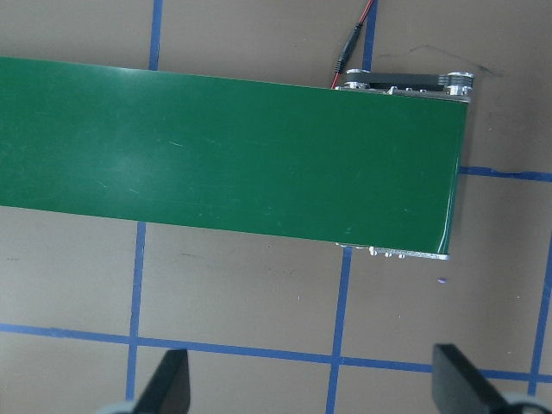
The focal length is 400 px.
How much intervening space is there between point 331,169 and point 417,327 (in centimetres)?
22.6

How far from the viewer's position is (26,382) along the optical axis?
48.6 centimetres

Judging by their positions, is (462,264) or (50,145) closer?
(50,145)

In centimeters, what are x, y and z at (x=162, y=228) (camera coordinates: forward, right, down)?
(46.9, -13.7, 2.6)

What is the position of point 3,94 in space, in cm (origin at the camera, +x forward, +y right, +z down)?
(39.2, -27.3, -11.1)

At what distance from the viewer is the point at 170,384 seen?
0.12 m

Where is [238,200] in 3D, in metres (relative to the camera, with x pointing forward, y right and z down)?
(0.394, -0.041, -0.006)

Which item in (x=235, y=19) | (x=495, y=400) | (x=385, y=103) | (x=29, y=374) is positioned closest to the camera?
(x=495, y=400)

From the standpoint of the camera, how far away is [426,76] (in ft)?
1.30

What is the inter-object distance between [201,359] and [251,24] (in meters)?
0.40

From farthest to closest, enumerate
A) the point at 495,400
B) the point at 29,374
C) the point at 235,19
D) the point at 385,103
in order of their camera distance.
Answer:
the point at 29,374
the point at 235,19
the point at 385,103
the point at 495,400

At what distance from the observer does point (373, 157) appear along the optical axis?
39.0cm

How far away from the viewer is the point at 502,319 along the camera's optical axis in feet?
1.54

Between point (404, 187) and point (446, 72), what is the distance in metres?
0.16

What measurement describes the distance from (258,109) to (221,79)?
46mm

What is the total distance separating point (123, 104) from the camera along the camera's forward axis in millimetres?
391

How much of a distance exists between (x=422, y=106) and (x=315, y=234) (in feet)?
0.53

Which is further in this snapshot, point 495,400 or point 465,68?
point 465,68

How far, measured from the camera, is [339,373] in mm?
478

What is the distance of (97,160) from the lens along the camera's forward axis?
39.5 cm

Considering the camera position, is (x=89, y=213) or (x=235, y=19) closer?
(x=89, y=213)

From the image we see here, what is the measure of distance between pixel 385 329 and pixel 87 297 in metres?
0.36

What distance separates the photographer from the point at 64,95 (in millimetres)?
391
